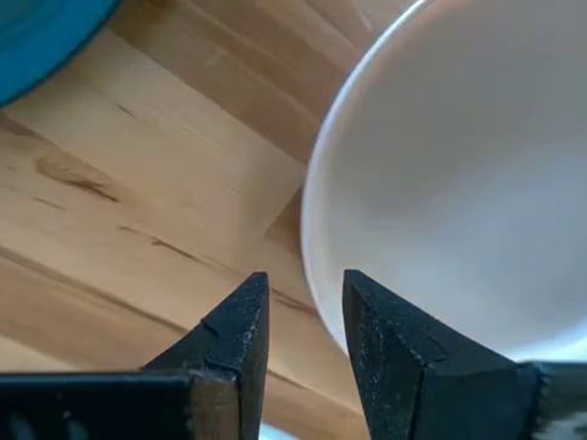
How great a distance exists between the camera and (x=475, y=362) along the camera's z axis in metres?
0.06

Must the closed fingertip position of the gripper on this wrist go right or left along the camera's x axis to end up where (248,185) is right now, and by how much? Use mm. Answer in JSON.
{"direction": "left", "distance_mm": 21}

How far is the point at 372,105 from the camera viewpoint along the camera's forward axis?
0.15 meters

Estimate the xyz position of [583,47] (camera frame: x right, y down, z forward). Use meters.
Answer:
(0.107, -0.064, 0.153)

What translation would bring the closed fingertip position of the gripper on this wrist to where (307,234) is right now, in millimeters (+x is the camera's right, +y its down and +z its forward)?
(1, -13, 41)

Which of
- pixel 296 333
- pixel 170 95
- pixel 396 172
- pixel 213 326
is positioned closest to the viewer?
pixel 213 326

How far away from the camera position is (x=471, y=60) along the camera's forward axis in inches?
5.82

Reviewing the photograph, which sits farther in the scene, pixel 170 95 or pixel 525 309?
pixel 525 309

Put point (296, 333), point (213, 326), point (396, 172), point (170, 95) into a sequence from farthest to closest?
point (296, 333) > point (396, 172) > point (170, 95) > point (213, 326)

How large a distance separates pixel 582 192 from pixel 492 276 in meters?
0.05

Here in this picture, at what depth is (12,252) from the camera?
5.78 inches

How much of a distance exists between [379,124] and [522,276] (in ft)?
0.34

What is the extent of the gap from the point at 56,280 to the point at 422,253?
0.15 m

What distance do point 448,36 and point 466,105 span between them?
2.7 centimetres

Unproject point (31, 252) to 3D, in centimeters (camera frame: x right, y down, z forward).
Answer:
(-10.3, 1.3, 14.8)

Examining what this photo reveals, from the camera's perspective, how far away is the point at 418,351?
0.07 metres

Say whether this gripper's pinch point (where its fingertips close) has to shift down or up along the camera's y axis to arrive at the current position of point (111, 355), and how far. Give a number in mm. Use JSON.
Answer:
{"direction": "down", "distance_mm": 42}

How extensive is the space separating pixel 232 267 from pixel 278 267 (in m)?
0.02

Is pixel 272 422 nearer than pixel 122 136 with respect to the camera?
No

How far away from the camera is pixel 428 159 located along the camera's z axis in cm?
16.0

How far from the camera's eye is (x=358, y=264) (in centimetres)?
17.2

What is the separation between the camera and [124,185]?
144 millimetres

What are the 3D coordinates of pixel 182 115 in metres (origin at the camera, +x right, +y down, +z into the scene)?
(-0.039, -0.037, 0.139)

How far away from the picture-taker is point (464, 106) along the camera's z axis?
0.505 feet

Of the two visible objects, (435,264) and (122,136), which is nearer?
(122,136)

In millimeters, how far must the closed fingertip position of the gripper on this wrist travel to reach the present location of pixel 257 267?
59

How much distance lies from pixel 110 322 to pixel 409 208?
0.14m
